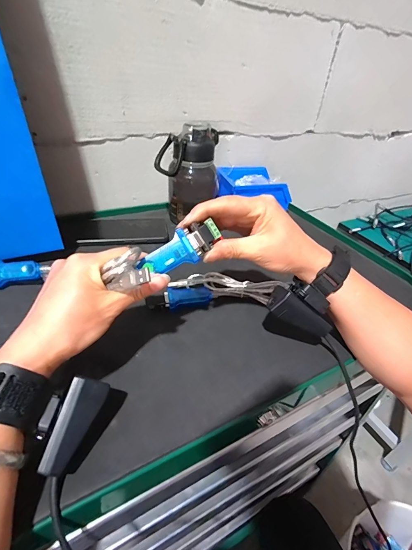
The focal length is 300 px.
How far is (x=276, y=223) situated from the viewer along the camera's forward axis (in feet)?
0.987

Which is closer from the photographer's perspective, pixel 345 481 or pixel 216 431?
pixel 216 431

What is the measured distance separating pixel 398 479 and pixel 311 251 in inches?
48.58

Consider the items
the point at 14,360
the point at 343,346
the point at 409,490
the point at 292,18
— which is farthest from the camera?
the point at 409,490

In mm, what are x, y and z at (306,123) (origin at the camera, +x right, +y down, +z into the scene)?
(237, -351, 722)

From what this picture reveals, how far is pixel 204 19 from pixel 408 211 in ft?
2.981

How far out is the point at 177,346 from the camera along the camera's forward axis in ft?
1.135

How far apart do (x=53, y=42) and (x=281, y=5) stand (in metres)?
0.398

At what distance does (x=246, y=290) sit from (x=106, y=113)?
376mm

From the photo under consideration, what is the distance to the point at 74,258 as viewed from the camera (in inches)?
10.01

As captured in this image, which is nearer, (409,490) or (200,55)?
(200,55)

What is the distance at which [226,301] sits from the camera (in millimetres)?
417

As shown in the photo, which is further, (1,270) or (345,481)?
(345,481)

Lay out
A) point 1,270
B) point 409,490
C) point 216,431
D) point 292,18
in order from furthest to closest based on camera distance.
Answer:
point 409,490
point 292,18
point 1,270
point 216,431

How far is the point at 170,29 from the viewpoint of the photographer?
50.7 cm

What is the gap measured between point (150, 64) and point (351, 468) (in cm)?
136.0

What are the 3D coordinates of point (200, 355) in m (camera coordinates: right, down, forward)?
(-0.006, 0.092, 0.336)

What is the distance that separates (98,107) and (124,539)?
596mm

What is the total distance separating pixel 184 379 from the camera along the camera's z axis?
1.018 ft

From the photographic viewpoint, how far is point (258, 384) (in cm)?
31.0

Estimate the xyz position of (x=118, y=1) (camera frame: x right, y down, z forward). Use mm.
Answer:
(-124, -387, 461)

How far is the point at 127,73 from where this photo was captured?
1.675ft

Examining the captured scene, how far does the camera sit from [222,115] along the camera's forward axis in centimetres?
61.8
